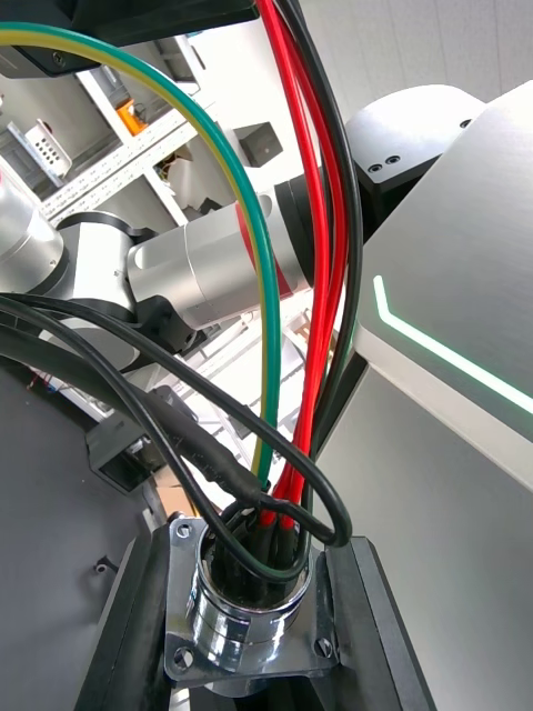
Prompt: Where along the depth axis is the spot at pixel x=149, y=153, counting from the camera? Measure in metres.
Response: Somewhere near 2.01 m.

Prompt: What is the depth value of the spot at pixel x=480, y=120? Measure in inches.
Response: Around 7 in.

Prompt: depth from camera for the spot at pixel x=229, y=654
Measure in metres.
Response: About 0.09 m from the camera.

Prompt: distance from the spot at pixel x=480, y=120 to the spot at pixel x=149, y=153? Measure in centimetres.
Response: Close to 211 cm.

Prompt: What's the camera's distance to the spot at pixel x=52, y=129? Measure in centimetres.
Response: The camera is 218 cm from the spot at pixel x=52, y=129.

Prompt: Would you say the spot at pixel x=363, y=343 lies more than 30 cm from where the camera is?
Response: no

